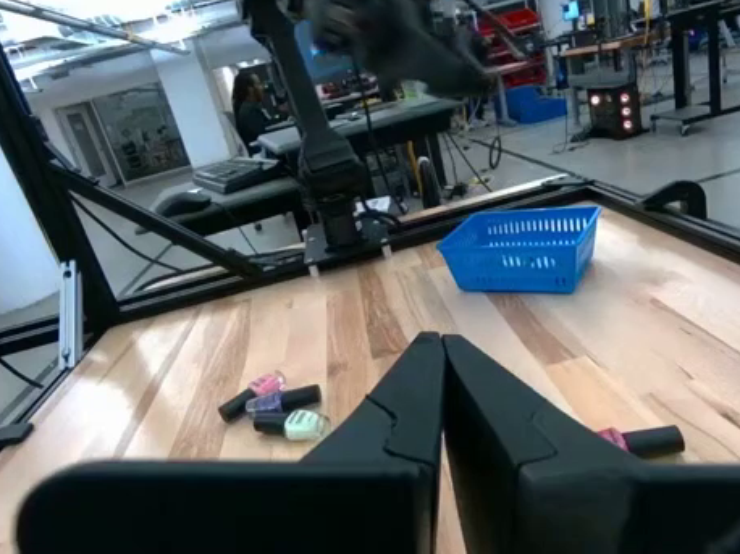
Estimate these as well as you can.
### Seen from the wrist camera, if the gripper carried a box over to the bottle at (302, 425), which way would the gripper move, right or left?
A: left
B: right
A

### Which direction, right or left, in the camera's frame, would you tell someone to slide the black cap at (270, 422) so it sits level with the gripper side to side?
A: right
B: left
A

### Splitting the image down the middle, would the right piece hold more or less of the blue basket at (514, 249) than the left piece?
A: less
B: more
B

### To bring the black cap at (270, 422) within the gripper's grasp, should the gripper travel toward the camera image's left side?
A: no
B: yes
B

